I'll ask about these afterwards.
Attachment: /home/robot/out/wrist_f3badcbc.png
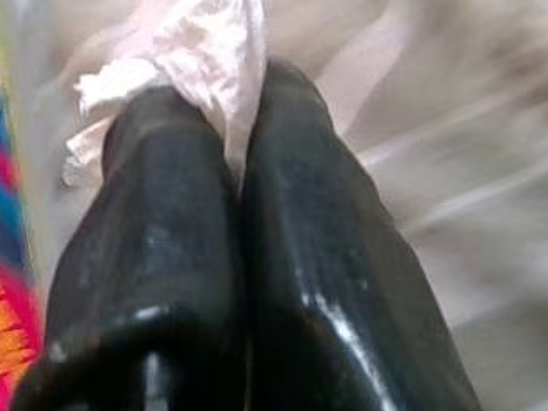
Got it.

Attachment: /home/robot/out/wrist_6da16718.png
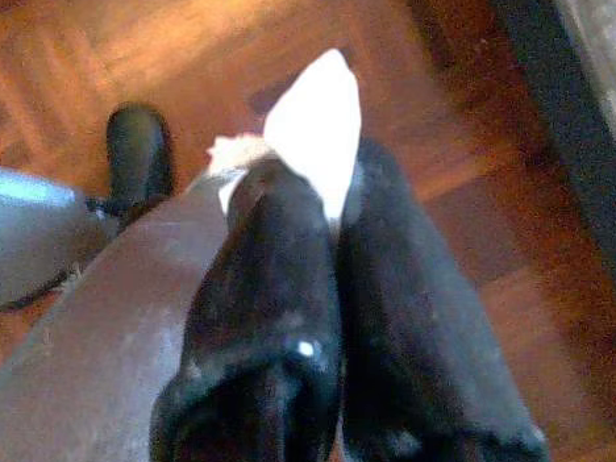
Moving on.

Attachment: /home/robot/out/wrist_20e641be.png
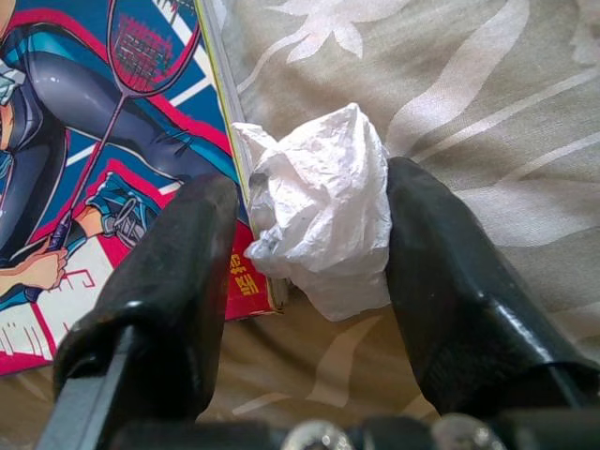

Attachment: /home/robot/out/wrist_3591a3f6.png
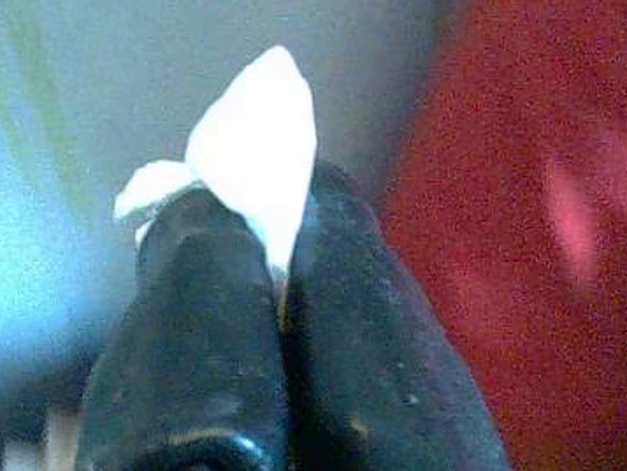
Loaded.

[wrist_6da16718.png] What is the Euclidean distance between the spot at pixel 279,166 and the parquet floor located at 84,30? About 24.1 inches.
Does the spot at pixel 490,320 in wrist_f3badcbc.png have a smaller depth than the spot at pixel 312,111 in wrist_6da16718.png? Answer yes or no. No.
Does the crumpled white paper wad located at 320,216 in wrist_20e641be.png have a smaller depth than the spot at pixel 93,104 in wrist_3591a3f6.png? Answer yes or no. Yes.
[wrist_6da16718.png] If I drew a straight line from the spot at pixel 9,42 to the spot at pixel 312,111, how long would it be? About 25.5 inches.
